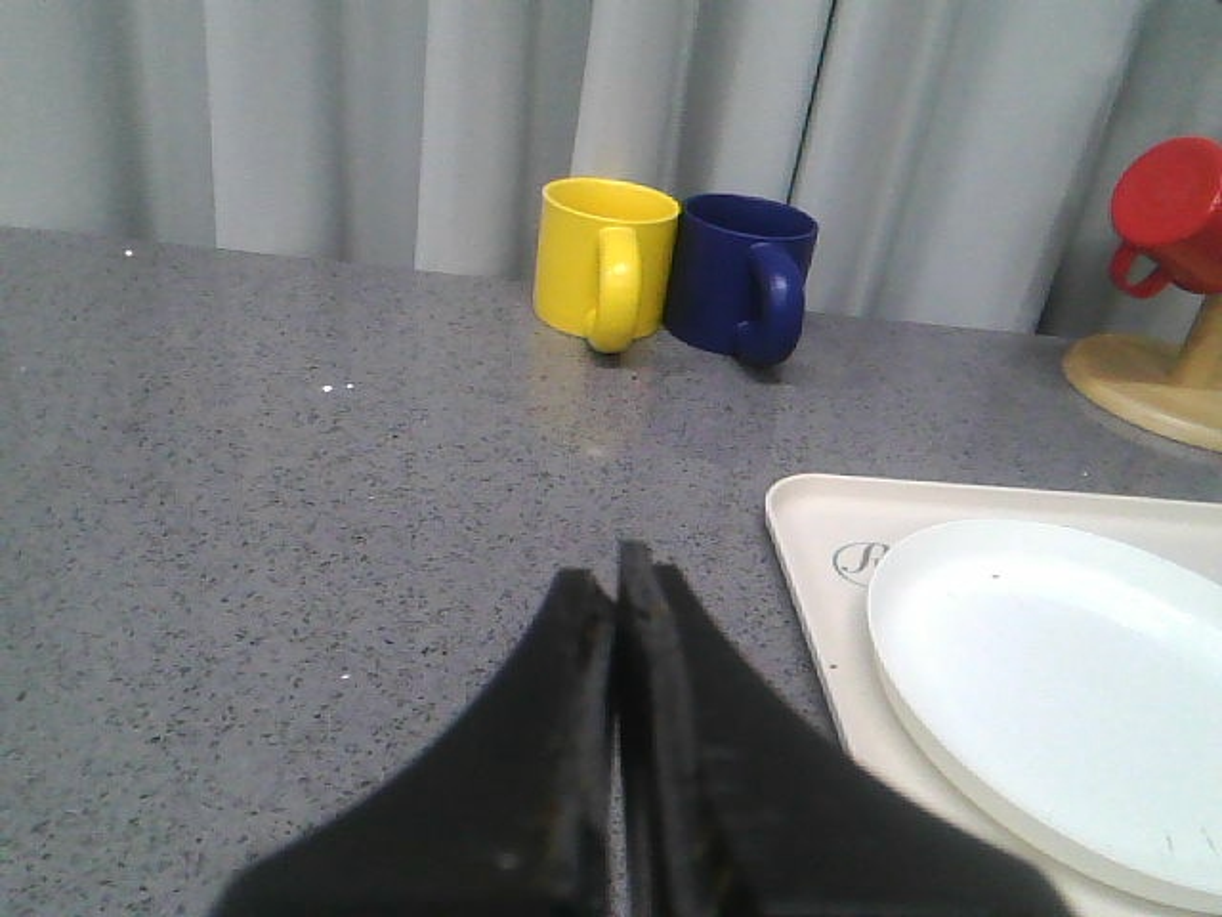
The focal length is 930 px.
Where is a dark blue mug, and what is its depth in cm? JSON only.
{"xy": [745, 249], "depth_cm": 56.4}
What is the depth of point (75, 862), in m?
0.258
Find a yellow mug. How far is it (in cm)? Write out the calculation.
Pixel: (604, 228)
Edges: (538, 254), (666, 275)
Span in pixels = sqrt((666 - 538)**2 + (275 - 254)**2) = 130 px
Actual span ~ 8.3 cm
Distance = focal length * actual span / span in pixels = 930 * 8.3 / 130 = 59.4 cm
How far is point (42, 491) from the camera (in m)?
0.396
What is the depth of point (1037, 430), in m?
0.565
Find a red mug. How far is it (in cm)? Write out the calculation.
Pixel: (1169, 195)
Edges: (1165, 142), (1165, 285)
Span in pixels = 285 - 142 = 143 px
Actual span ~ 8.3 cm
Distance = focal length * actual span / span in pixels = 930 * 8.3 / 143 = 54.0 cm
